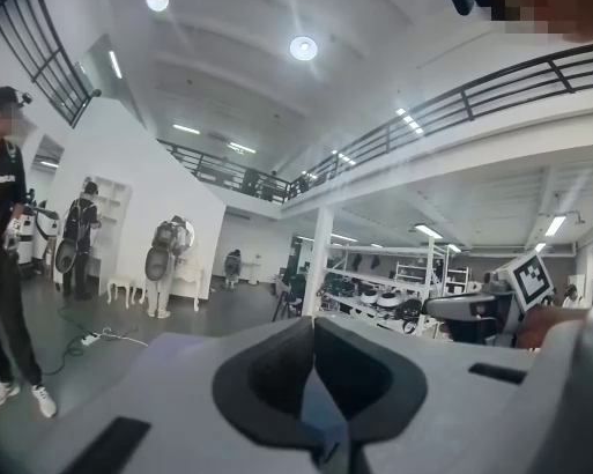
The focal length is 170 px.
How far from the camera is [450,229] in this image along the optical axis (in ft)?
10.871

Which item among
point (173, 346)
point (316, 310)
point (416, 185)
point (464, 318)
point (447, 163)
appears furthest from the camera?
point (316, 310)

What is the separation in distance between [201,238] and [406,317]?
3.630 metres

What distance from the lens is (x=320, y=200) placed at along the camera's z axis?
3.566 meters

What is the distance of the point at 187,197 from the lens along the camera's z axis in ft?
10.271

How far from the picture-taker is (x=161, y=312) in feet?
7.131

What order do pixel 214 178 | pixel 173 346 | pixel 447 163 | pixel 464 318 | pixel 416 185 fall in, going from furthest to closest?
pixel 214 178
pixel 416 185
pixel 447 163
pixel 173 346
pixel 464 318

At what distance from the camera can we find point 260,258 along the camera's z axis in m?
5.836

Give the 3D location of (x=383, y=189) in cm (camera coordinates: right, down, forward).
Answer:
(118.5, -66.5, 217.2)

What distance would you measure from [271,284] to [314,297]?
296.3cm

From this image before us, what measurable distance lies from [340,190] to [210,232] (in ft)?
8.730

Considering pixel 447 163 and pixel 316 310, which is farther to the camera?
pixel 316 310

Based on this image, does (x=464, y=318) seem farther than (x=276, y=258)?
No

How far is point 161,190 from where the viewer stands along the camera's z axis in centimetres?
285.8

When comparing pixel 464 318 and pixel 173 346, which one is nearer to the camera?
pixel 464 318

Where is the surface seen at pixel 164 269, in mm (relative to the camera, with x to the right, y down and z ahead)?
(-1869, 468, 2168)

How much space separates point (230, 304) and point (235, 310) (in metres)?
0.330

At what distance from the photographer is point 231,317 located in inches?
116.90

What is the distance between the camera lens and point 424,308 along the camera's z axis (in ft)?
0.694

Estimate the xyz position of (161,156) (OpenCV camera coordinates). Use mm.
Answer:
(-2669, -1539, 2798)

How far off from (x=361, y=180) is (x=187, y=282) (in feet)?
11.979

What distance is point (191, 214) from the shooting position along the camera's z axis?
318.2cm

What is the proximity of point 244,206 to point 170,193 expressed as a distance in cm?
225.1
